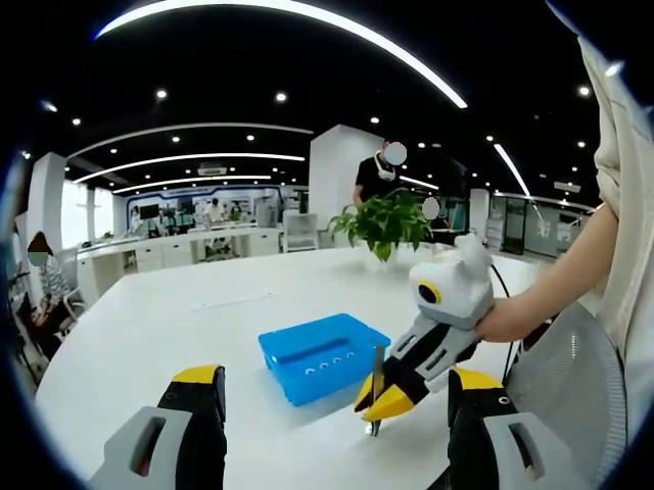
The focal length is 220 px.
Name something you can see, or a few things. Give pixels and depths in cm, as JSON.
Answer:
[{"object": "container", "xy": [321, 352], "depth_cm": 34.8}, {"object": "potted plant", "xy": [384, 221], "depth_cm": 72.0}]

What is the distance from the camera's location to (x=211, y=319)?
0.435 meters

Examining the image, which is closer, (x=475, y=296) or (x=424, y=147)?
(x=475, y=296)

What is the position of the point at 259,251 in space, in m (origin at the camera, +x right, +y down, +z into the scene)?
(-1.072, -0.196, 2.741)

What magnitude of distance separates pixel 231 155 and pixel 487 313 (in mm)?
5493

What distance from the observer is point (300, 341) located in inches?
13.38

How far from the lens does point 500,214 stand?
173.32 inches

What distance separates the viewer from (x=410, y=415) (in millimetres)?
213

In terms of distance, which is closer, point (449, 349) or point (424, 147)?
point (449, 349)

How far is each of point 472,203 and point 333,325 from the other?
6159 mm

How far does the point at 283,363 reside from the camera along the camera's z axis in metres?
0.309

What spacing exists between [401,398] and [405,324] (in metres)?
0.313

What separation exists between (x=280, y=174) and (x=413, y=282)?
5.630 meters

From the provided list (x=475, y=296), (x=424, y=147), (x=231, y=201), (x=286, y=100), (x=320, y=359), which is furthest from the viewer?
(x=231, y=201)

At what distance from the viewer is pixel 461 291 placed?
0.166 metres

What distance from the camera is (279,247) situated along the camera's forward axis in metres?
2.911

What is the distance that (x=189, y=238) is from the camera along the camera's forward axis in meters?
2.178

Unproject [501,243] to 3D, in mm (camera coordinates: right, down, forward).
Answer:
(4247, -602, 4486)
